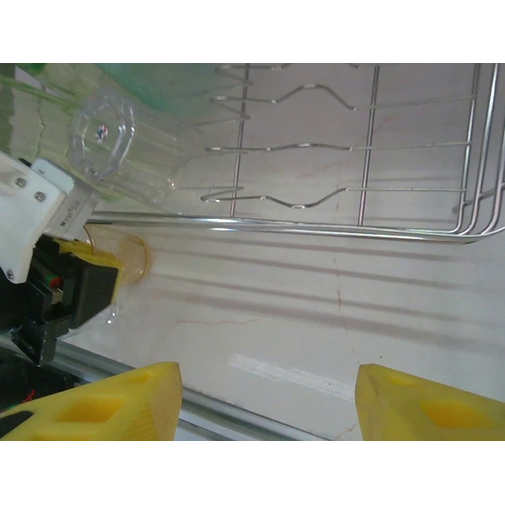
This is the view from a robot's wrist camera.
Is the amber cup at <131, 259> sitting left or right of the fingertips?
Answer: left
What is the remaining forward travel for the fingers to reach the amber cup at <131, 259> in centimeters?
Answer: 23.4
